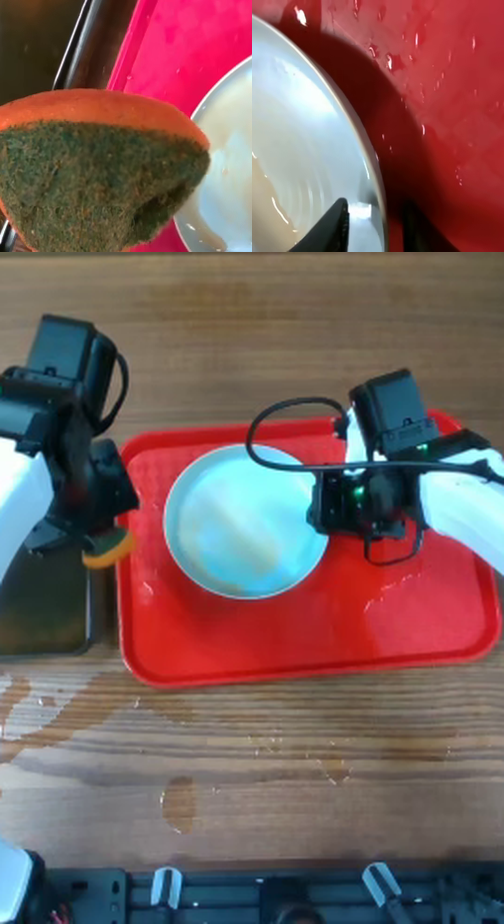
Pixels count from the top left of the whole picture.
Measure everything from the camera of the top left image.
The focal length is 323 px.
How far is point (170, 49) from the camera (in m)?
0.213
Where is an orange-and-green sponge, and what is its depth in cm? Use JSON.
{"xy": [94, 182], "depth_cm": 7.6}
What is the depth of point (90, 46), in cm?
20.9
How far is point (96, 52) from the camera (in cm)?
21.0
